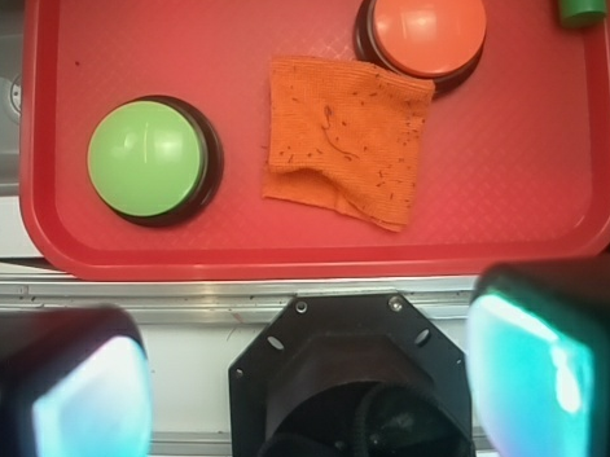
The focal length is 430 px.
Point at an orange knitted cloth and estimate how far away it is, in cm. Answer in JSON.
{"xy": [347, 118], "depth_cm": 27.0}
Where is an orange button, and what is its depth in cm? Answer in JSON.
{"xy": [430, 17], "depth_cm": 25.9}
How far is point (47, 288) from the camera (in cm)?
28.4
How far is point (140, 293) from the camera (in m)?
0.28
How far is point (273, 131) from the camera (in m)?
0.26
